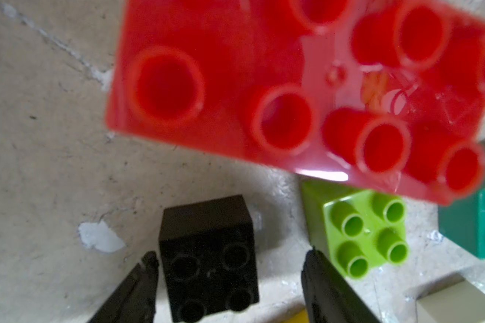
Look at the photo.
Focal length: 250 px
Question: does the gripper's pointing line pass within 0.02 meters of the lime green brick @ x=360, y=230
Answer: no

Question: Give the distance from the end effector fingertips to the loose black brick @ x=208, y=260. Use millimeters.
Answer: 18

